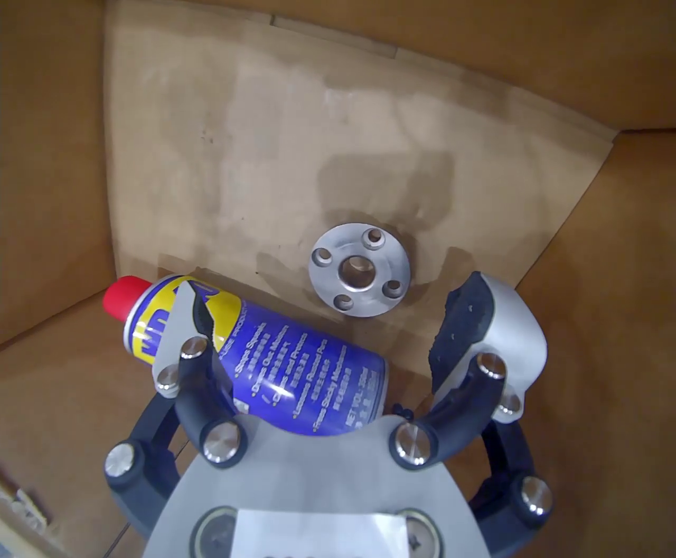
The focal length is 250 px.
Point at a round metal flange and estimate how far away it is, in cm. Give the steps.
Pixel: (360, 268)
Edge pixels: (309, 270), (410, 270)
Size in the image = 410 - 309 = 101 px
Actual size ≈ 5.5 cm
Distance = focal length × actual size / size in the image = 250 × 5.5 / 101 = 13.6 cm
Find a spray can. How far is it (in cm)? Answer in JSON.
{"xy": [310, 382], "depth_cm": 13.5}
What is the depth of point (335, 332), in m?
0.186
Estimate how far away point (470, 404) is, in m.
0.064
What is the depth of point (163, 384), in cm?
7.6
